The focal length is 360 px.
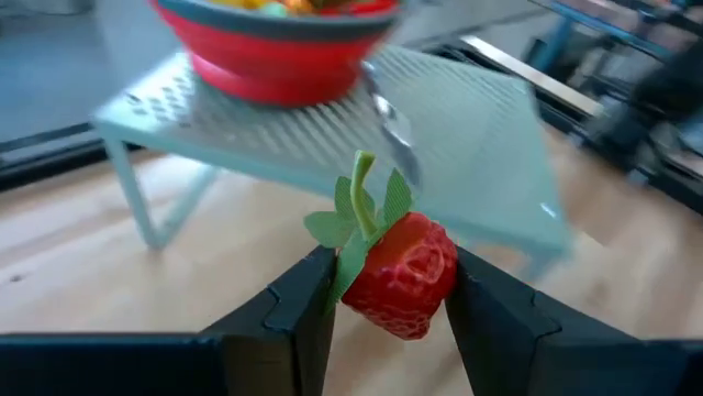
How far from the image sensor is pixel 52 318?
0.281m

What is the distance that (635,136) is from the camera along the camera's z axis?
543 mm

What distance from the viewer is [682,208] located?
20.91 inches

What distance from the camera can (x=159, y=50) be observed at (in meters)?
2.188

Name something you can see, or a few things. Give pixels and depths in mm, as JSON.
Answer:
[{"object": "red toy strawberry", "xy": [405, 273], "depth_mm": 84}]

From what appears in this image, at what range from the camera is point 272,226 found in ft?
1.249

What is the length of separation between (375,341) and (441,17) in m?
3.838

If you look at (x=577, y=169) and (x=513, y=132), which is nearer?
(x=513, y=132)

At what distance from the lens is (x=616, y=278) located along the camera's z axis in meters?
0.414

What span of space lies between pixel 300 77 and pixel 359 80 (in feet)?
0.266

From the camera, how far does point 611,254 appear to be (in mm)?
439

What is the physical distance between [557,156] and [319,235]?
0.577 m

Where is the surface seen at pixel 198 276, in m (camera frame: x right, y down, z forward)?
(-0.144, 0.070, 0.328)

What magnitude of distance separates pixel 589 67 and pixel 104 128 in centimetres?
251.5

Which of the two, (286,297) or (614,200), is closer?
(286,297)

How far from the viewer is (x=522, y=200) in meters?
0.243

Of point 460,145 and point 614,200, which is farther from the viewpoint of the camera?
point 614,200

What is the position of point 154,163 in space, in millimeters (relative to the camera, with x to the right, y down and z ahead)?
(-232, -44, 412)
